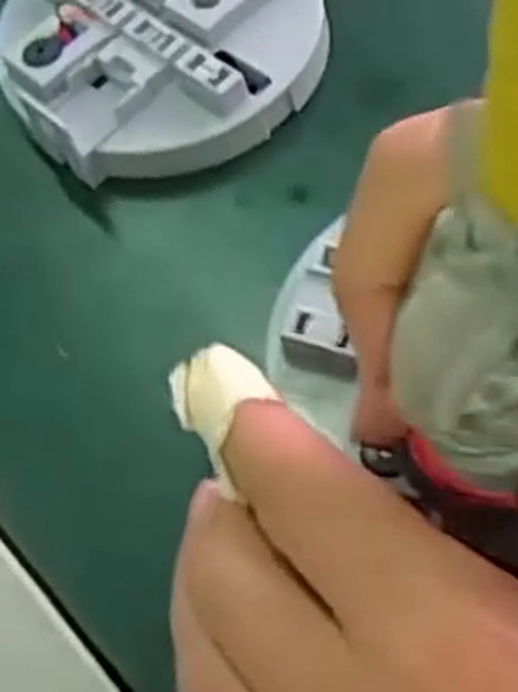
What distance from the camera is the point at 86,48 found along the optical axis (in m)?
0.323

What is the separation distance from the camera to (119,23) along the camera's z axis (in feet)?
1.065

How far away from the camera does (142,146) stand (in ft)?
1.021

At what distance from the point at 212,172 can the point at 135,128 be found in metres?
0.027

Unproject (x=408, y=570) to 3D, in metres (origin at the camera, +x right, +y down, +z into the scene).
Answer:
(0.027, 0.040, 0.196)

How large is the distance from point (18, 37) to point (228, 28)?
0.217 ft

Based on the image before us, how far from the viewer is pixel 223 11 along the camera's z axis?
1.058 ft

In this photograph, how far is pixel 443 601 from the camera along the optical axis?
19.0cm

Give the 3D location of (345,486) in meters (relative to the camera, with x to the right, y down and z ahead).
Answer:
(0.017, 0.027, 0.210)

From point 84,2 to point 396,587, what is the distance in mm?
218

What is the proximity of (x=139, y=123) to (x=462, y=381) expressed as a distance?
0.547ft

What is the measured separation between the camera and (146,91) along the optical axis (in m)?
0.313

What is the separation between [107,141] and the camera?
312mm

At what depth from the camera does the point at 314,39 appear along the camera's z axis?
0.321m

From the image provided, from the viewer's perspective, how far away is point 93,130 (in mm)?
313

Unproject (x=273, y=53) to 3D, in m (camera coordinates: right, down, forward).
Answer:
(0.004, -0.089, 0.318)
